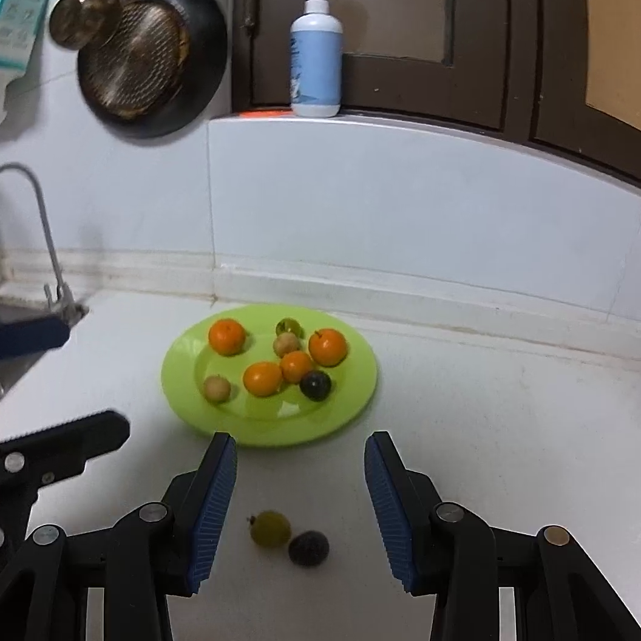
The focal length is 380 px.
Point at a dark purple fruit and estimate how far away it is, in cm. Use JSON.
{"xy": [308, 549], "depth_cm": 21.8}
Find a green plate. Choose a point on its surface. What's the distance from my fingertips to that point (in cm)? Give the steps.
Where the fingertips would meet: pixel (303, 444), depth ~ 12.9 cm
Green plate: pixel (356, 396), depth ~ 34.2 cm
Forward = object depth - fingertip depth = 34.2 - 12.9 = 21.3 cm
Right of the fingertips ~ 5.1 cm
Down from the fingertips ~ 1.5 cm
Distance = sqrt(forward**2 + right**2 + down**2) = sqrt(21.3**2 + 5.1**2 + 1.5**2) = 22.0 cm
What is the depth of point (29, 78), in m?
0.359
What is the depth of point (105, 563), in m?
0.063
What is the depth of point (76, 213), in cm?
49.5
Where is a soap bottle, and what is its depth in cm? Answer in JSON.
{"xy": [317, 57], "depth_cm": 32.9}
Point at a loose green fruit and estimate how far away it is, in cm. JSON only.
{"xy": [272, 528], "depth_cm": 22.9}
